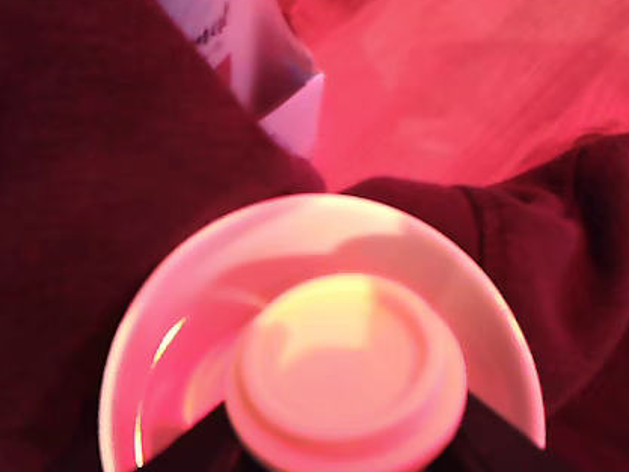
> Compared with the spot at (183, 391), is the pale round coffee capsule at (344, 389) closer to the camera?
Yes
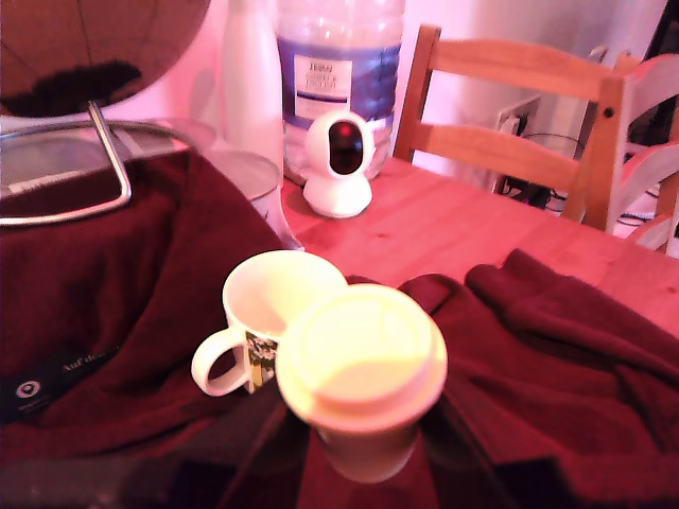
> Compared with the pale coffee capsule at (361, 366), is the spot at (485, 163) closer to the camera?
No
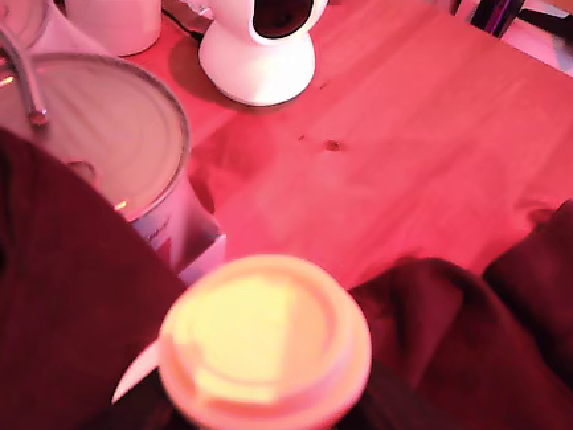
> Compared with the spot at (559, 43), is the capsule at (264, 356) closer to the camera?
Yes
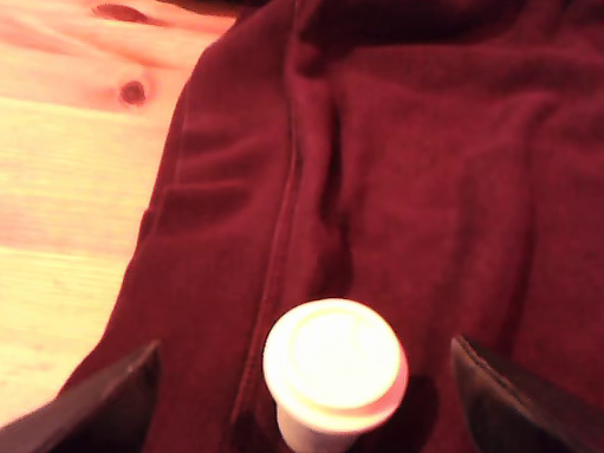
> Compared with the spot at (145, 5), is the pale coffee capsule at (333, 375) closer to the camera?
Yes
